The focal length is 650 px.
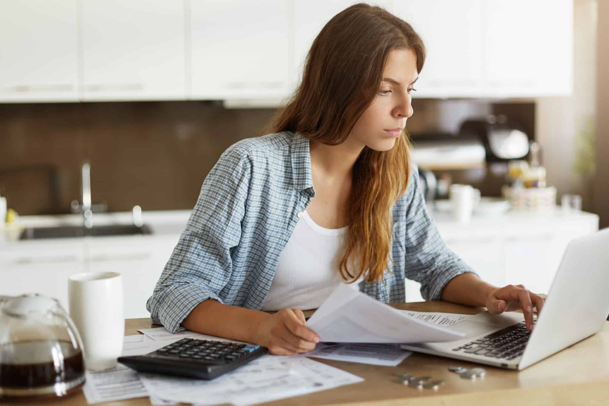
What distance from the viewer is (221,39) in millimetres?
3008

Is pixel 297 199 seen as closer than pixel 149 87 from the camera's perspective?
Yes

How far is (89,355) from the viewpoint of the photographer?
0.95 metres

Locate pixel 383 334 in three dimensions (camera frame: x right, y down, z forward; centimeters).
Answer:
(12, 20, 100)

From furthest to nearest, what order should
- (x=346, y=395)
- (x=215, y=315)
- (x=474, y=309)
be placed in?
(x=474, y=309) > (x=215, y=315) > (x=346, y=395)

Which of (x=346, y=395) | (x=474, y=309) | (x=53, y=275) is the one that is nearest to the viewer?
(x=346, y=395)

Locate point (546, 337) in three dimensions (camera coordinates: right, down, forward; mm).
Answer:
(368, 205, 995)

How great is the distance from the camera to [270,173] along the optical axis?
1428mm

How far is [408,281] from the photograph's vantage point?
2.99m

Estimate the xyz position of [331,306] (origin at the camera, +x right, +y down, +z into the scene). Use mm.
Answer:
(39, 149, 946)

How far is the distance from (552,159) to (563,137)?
0.44ft

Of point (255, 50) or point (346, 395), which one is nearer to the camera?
point (346, 395)

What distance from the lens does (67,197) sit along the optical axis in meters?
3.25

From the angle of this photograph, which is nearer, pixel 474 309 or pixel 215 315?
pixel 215 315

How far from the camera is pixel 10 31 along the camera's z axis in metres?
2.84

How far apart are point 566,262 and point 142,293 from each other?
2.13m

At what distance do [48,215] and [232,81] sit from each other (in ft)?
3.75

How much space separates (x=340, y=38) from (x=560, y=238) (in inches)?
84.8

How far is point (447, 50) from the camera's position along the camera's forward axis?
10.5ft

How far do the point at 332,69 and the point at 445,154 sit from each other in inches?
84.9

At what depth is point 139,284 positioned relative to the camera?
9.04 feet

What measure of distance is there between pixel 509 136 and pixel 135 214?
200 cm

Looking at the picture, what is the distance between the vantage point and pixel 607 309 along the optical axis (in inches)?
47.2
